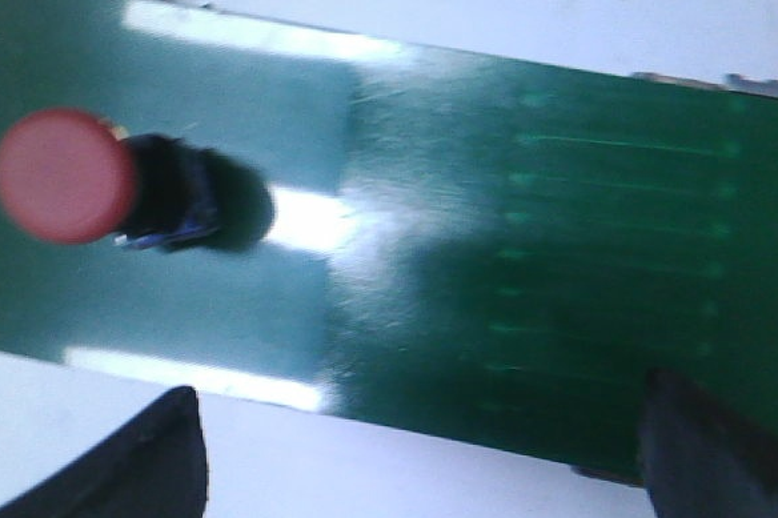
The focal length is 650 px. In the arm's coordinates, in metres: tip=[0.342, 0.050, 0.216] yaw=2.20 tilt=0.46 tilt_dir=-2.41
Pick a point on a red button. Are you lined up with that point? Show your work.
Red button: pixel (65, 179)
Going straight down, the gripper lands at: (442, 369)
Error right in the picture ≈ -0.098 m
Error up in the picture ≈ 0.059 m
Picture right, in the arm's axes = (cos(yaw), sin(yaw)) = (cos(2.20), sin(2.20)) = (-0.589, 0.808)
Picture up, in the arm's axes = (-sin(yaw), cos(yaw)) = (-0.808, -0.589)
Move = error right · picture right + error up · picture up = -0.098 · (-0.589, 0.808) + 0.059 · (-0.808, -0.589) = (0.010, -0.114) m
Goal = tip + move = (0.342, 0.050) + (0.010, -0.114) = (0.352, -0.064) m
Distance to move = √(0.010² + (-0.114)²) = 0.114 m
Lined up (within 0.02 m)? 0.114 ≥ 0.02, so no
